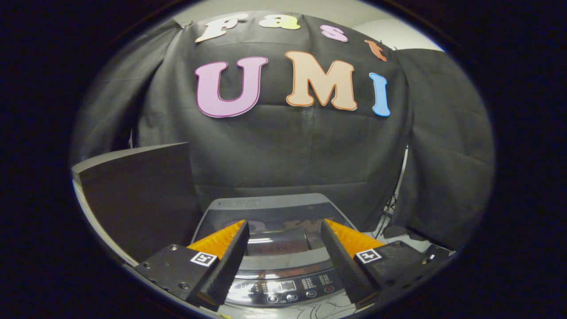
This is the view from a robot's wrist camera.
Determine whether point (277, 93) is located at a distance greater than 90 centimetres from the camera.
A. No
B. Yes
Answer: A
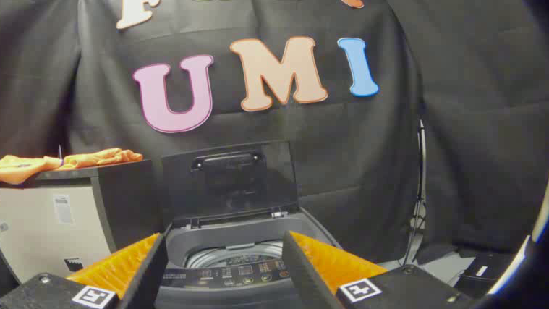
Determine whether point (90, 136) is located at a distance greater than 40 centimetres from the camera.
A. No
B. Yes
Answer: B
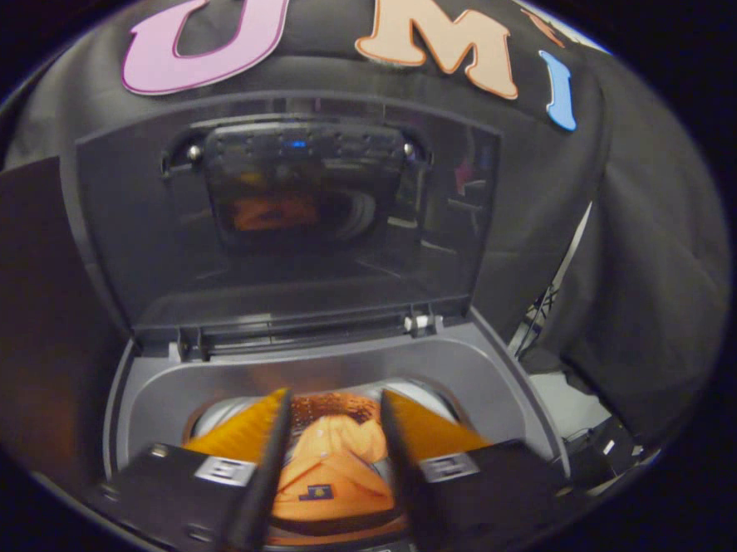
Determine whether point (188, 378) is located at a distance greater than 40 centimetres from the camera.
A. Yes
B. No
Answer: B
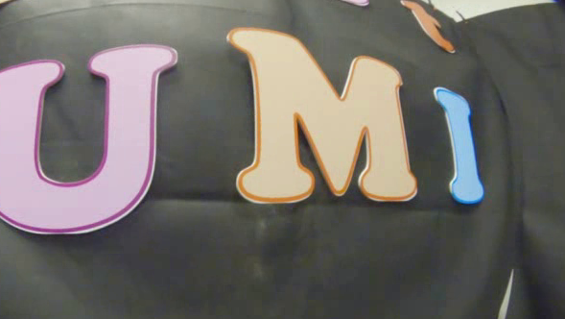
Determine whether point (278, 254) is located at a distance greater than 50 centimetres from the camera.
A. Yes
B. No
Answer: B
